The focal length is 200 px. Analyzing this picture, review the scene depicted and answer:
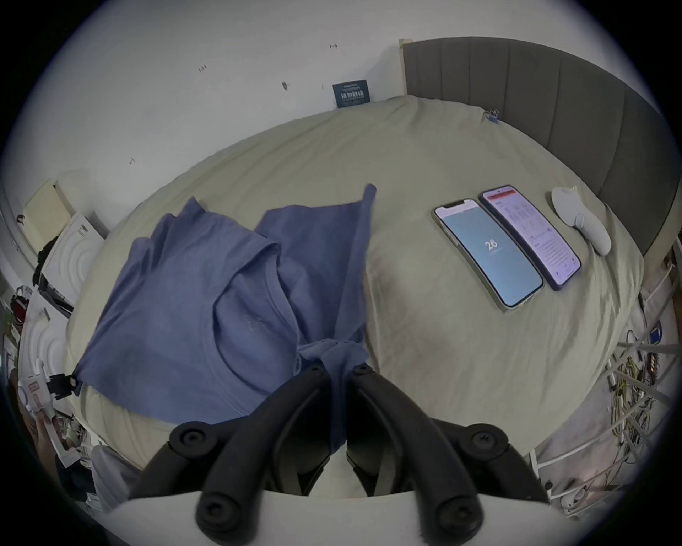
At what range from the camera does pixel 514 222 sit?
18.2 cm

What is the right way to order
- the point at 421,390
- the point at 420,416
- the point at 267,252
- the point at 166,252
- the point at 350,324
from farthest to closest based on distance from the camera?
1. the point at 166,252
2. the point at 267,252
3. the point at 350,324
4. the point at 421,390
5. the point at 420,416

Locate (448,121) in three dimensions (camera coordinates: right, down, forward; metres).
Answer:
(0.266, -0.377, 0.362)

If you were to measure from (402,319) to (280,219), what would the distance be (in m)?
0.185

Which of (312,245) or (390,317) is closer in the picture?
(390,317)

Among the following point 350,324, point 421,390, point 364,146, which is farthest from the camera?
point 364,146

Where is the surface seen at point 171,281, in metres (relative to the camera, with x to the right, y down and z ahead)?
(-0.253, 0.013, 0.232)

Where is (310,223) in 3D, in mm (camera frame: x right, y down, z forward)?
(-35, -58, 229)

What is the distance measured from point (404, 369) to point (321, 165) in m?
0.339

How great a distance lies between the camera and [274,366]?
0.502 feet

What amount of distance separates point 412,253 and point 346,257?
0.219ft

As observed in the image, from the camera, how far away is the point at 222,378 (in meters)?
0.152

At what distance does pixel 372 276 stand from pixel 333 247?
0.052 meters

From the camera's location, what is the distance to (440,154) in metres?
0.287

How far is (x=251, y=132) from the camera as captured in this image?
0.801 meters

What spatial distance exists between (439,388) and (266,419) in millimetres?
126

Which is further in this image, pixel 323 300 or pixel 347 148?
pixel 347 148

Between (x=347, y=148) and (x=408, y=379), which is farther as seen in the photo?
(x=347, y=148)

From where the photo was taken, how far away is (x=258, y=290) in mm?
195

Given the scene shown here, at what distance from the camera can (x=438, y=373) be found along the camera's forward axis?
13.0 centimetres

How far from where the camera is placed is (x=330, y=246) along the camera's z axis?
0.685 ft

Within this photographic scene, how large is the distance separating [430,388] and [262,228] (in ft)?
0.830

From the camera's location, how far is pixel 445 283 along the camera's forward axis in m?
0.169
